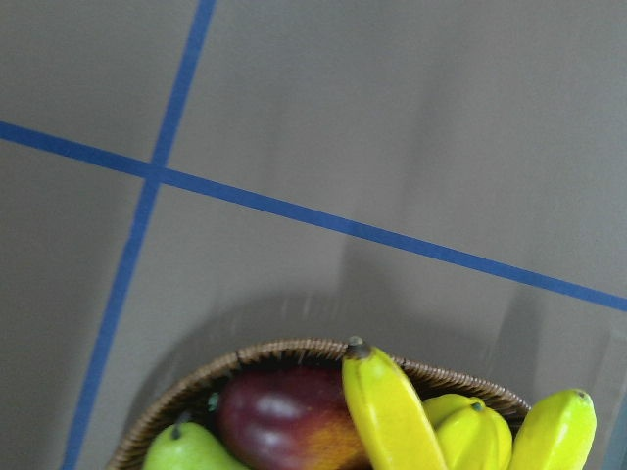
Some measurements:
Prompt: Quick one: depth of pixel x=296, y=163, in cm? Leave out the unit.
Response: 26.0

Prompt: Straight-line distance, pixel x=296, y=163 to pixel x=94, y=38, in cm? Leave out the unit.
Response: 12.2

Prompt: distance from camera to pixel x=204, y=81, in cm? Leave out the unit.
Response: 24.5

